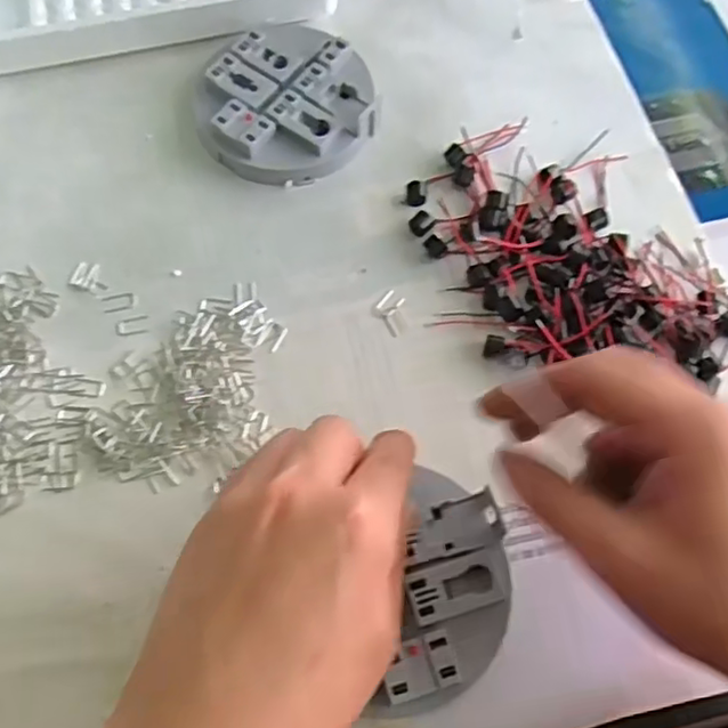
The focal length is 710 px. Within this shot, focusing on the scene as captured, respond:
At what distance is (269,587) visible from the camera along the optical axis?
0.21 meters

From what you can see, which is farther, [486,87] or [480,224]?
[486,87]

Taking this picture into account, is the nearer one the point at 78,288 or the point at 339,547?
the point at 339,547

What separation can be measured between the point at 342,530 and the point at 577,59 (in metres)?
0.35

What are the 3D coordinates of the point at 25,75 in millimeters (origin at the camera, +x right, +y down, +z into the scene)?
(-201, -171, 420)

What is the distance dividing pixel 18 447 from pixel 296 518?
0.590 ft

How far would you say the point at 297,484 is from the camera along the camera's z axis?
230mm

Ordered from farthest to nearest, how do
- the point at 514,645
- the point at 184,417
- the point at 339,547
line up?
the point at 184,417 → the point at 514,645 → the point at 339,547

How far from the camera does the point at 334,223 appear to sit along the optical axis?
0.39m

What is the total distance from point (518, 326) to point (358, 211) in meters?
0.11

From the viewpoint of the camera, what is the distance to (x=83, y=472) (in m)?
0.33

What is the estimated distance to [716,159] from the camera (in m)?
0.41

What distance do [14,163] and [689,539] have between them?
38.7 cm

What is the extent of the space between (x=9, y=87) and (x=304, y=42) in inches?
6.96

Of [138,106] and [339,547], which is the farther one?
[138,106]

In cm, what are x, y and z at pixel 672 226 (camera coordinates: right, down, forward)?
(16.9, -7.5, 38.7)

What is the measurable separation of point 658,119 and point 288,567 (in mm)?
351

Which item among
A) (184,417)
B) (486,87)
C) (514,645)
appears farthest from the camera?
(486,87)

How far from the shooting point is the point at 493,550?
0.995 ft

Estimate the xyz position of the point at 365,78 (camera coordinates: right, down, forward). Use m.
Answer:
(0.001, -0.166, 0.410)

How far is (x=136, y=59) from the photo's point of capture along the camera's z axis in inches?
16.68

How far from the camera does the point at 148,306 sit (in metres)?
0.36

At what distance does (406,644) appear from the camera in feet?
0.93
